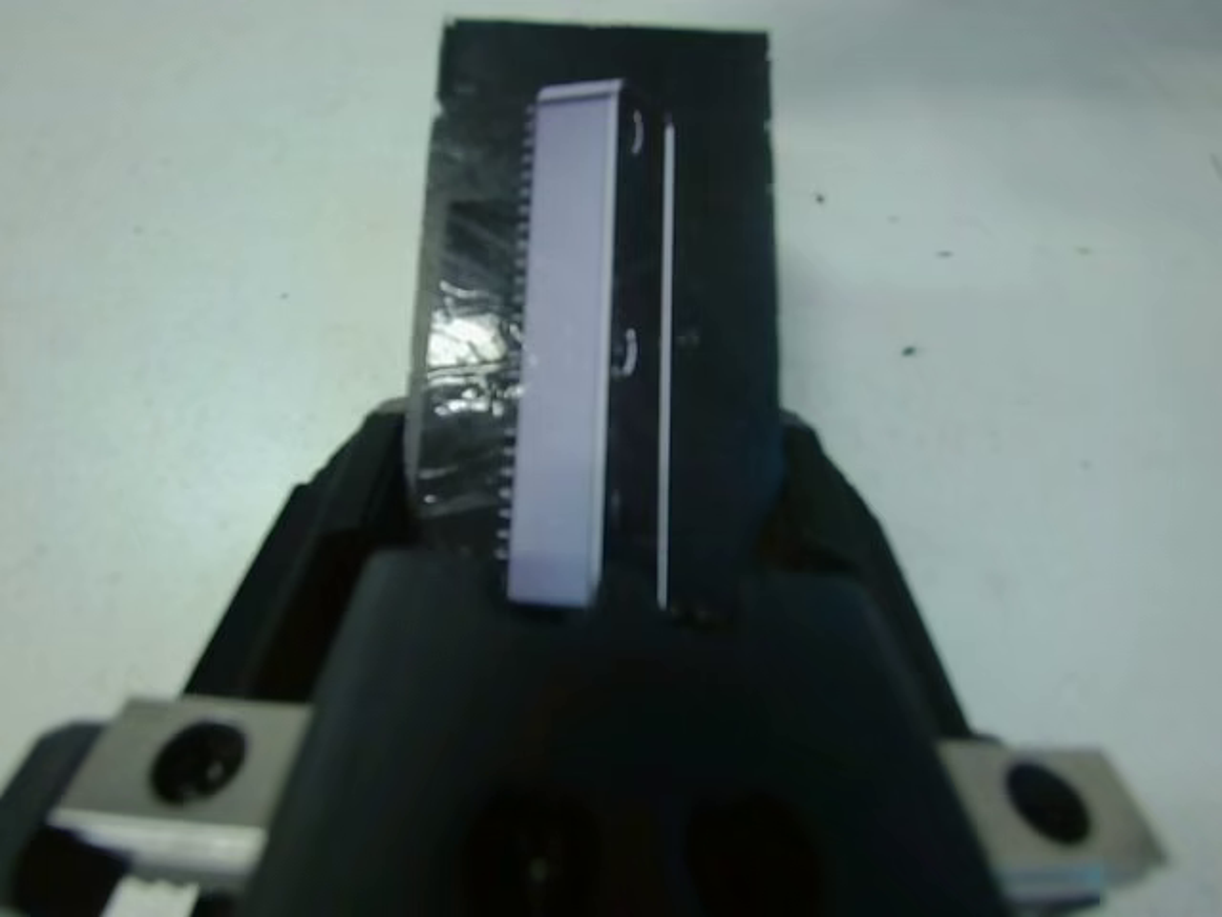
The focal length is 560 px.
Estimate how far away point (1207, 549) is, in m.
0.124
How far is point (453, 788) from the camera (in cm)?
4.2
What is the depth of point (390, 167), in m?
0.156
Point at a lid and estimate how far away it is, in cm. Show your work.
Location: (568, 285)
Endpoints: (523, 342), (607, 345)
Apparent size = sqrt((607 - 523)^2 + (345 - 342)^2) = 84 px
True size: about 1.4 cm
Depth = focal length * true size / apparent size = 560 * 1.4 / 84 = 9.3 cm
